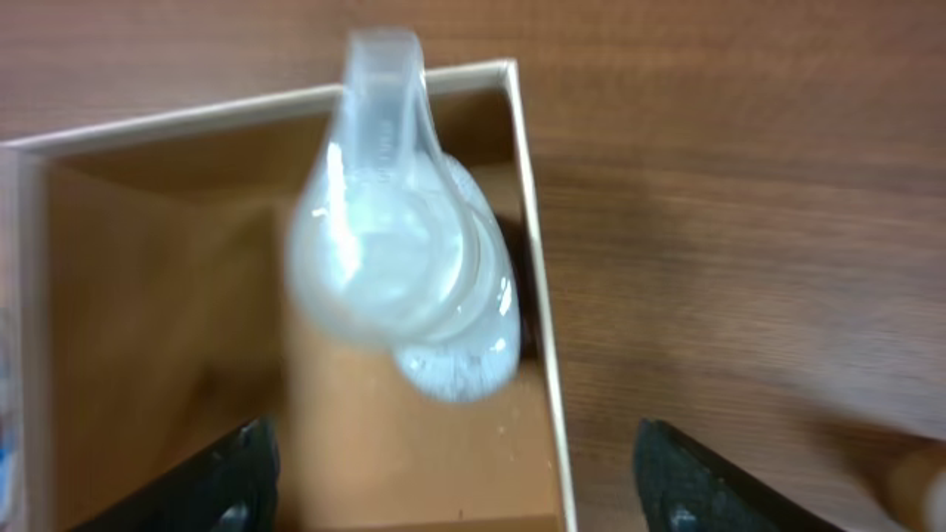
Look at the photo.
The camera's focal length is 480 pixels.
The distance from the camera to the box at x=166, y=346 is 227 mm.
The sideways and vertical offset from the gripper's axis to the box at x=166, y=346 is 145 mm to the left and 59 mm down.
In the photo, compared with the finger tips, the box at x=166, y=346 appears higher.
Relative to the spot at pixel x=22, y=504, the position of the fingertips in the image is higher.
